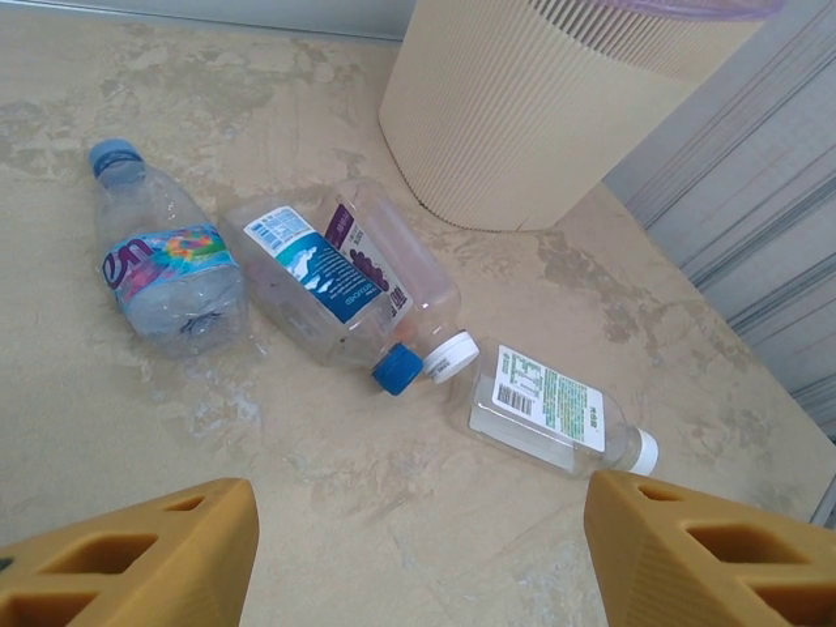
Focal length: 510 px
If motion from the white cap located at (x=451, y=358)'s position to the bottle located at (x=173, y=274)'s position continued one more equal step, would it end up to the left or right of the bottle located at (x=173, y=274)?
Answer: left
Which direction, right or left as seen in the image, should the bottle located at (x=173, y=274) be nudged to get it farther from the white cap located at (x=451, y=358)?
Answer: left
